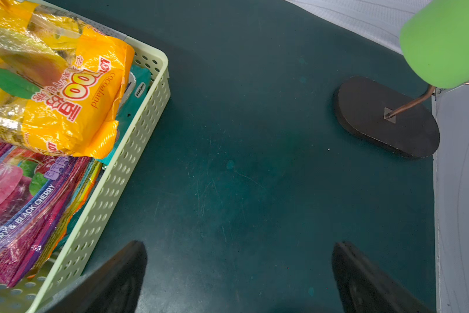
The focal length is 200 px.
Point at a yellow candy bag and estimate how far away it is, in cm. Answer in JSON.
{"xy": [41, 70], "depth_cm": 20.6}
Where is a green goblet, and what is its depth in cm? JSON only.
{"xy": [459, 31], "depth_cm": 17.4}
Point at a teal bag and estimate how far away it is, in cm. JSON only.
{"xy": [138, 82], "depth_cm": 28.4}
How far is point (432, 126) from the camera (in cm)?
41.1
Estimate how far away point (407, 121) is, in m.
0.40
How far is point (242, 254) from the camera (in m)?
0.29
